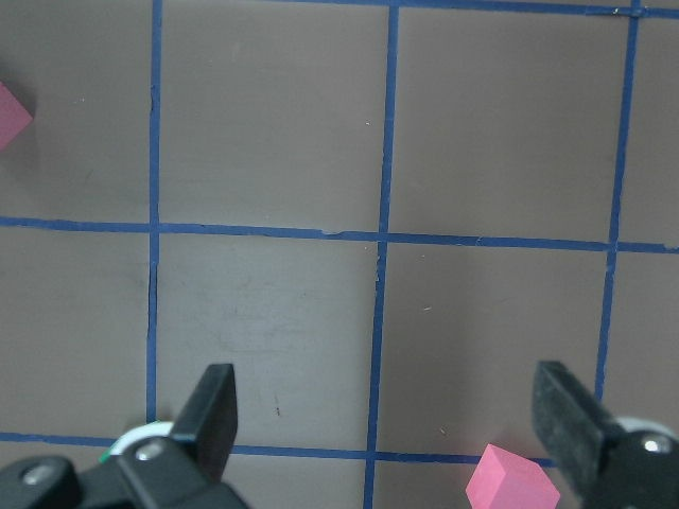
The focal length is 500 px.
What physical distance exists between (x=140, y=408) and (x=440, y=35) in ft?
1.64

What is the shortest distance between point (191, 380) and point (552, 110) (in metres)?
0.47

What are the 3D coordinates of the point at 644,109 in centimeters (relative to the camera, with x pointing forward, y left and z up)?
(50.2, -30.1, 14.6)

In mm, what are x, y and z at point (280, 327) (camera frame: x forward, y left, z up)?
(523, 71, -78)

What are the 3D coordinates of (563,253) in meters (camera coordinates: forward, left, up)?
(0.514, -0.224, -0.001)

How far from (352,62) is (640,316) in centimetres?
39.8

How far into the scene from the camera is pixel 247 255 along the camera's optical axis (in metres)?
0.52

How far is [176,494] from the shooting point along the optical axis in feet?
0.26

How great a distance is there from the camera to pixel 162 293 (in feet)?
1.71

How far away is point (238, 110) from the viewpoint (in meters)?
0.50

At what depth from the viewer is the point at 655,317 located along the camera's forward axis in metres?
0.52

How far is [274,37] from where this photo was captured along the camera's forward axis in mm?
498

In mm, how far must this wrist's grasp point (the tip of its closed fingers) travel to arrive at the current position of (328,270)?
360

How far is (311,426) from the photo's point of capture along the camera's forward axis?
53.1 centimetres

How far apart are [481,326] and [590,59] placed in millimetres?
292

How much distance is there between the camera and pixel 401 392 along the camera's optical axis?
0.53 metres

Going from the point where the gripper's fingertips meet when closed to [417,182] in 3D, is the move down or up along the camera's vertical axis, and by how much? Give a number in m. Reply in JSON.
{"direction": "up", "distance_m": 0.111}

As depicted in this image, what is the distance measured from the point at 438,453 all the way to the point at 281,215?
304 millimetres

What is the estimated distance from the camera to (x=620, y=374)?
1.720 ft

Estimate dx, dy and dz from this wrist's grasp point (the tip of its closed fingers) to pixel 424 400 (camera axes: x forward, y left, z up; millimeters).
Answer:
(369, -70, -118)

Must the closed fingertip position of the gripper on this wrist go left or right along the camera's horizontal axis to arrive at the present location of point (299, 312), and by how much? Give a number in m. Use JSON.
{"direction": "left", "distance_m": 0.062}

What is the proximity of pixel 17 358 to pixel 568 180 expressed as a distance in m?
0.61
